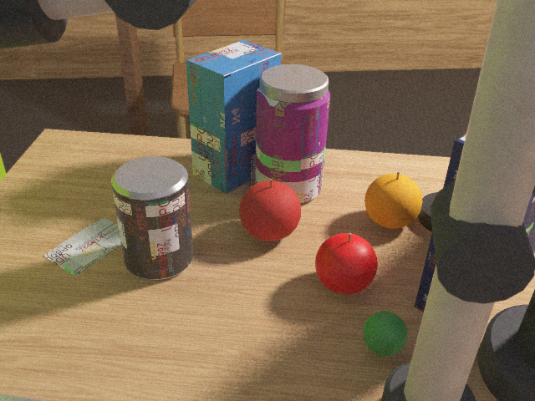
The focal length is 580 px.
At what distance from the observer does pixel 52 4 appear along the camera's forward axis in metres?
0.335

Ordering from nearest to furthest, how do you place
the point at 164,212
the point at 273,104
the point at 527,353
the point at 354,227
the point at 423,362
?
the point at 423,362, the point at 527,353, the point at 164,212, the point at 273,104, the point at 354,227

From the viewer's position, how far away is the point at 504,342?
1.630 ft

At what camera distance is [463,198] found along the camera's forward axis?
33.2 cm

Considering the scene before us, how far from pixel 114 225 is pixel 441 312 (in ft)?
1.363

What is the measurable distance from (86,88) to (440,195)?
2.971m

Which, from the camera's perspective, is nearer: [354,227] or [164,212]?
[164,212]

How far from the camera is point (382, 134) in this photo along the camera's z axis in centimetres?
273.6

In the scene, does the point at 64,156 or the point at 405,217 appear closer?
the point at 405,217

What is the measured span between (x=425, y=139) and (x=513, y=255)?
2481 mm

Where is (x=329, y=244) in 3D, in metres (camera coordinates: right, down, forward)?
(0.062, 0.043, 0.571)

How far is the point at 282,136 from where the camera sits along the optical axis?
0.652m

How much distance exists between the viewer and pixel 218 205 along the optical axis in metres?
0.708

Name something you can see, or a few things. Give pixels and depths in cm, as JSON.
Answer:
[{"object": "box", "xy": [226, 112], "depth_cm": 66.4}, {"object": "jar", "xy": [292, 128], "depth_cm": 64.4}]

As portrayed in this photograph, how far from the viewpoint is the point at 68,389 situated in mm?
490

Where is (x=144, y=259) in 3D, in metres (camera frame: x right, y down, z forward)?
(-0.124, 0.059, 0.579)

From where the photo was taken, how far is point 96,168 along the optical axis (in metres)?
0.771

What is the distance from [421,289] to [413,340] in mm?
50
